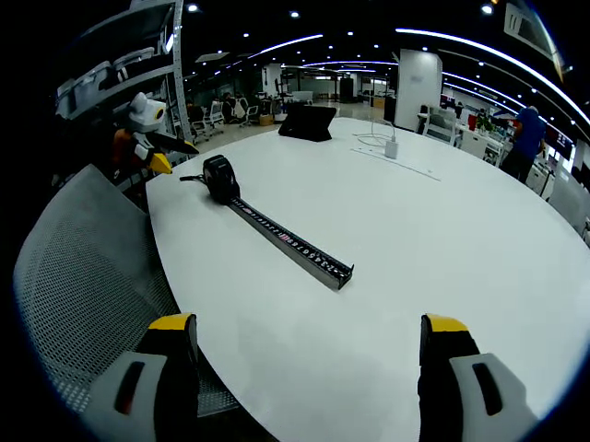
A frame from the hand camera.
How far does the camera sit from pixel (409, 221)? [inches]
12 inches

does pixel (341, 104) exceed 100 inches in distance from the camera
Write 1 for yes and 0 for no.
1

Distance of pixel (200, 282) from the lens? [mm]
220 millimeters

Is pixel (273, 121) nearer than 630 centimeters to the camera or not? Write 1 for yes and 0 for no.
1

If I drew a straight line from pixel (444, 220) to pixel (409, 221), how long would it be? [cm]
8 centimeters

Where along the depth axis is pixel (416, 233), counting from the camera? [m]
0.27 meters

